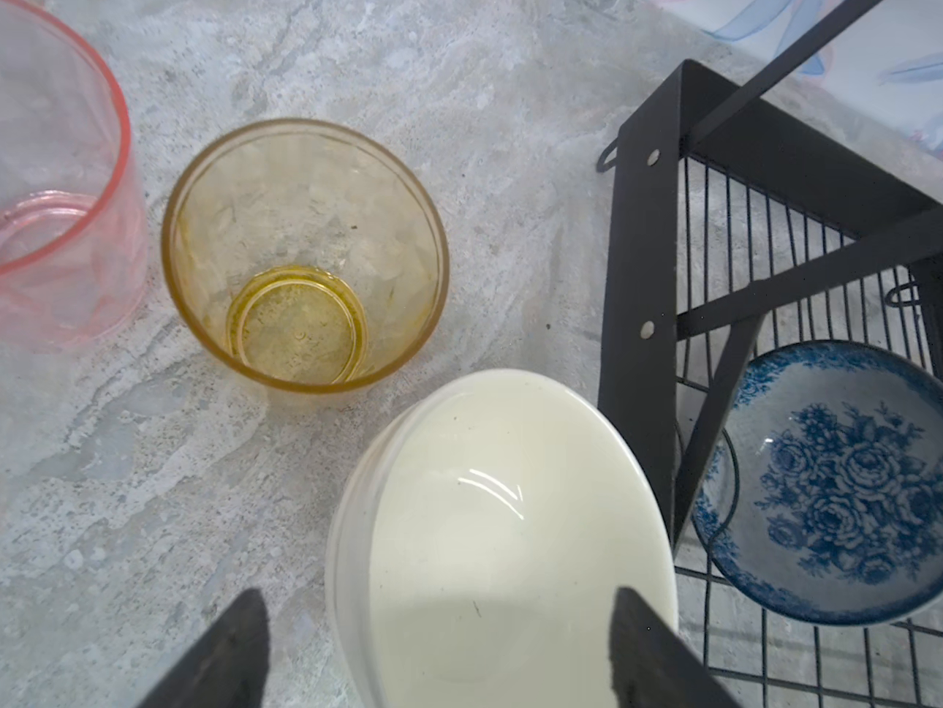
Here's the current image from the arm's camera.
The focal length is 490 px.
Looking at the image, is the blue-and-white patterned bowl seen at <853, 536> situated on the gripper's left or right? Answer in a sentence.
To bring the tool in line with the blue-and-white patterned bowl seen at <853, 536>, nudge it right.
Would moving the gripper 23 centimetres in its pointing direction leave it still before the blue-and-white patterned bowl seen at <853, 536>?
no
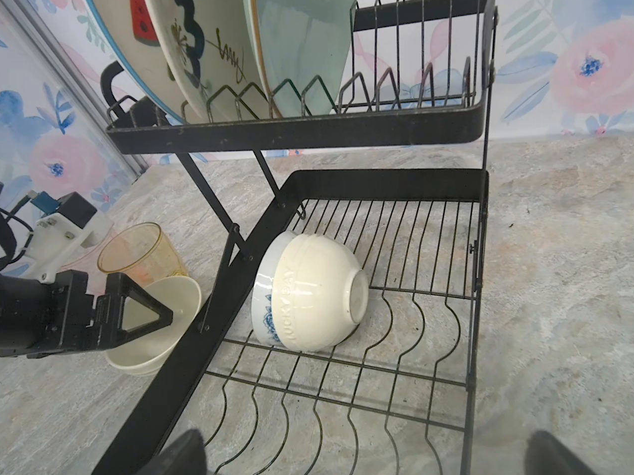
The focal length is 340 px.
Looking at the image, is the glossy cream bowl seen at <319, 287> situated on the gripper's left or right? Answer in a sentence.
To bring the tool in line with the glossy cream bowl seen at <319, 287>, nudge it left.
Would moving the gripper 26 centimetres in its pointing direction leave it still before the glossy cream bowl seen at <319, 287>?
no
